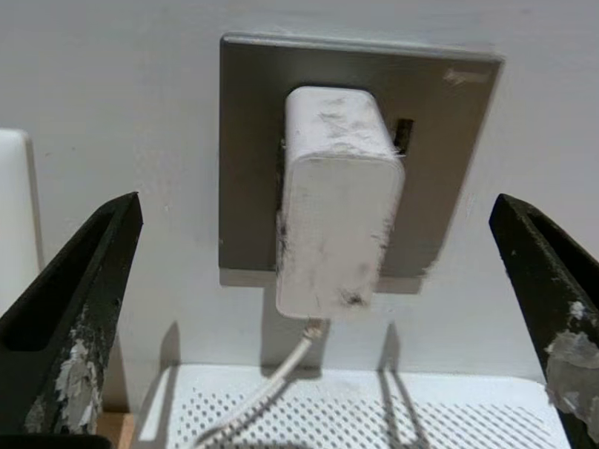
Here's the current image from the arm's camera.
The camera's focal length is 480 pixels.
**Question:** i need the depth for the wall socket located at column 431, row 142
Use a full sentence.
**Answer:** The camera sees the wall socket located at column 431, row 142 at a depth of 17 cm.

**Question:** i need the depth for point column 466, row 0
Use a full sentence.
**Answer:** The camera sees point column 466, row 0 at a depth of 16 cm.

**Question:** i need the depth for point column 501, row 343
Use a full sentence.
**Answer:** The camera sees point column 501, row 343 at a depth of 24 cm.

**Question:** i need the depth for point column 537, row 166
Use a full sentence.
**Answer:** The camera sees point column 537, row 166 at a depth of 20 cm.

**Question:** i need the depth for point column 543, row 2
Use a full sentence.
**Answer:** The camera sees point column 543, row 2 at a depth of 16 cm.

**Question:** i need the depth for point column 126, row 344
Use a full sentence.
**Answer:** The camera sees point column 126, row 344 at a depth of 23 cm.

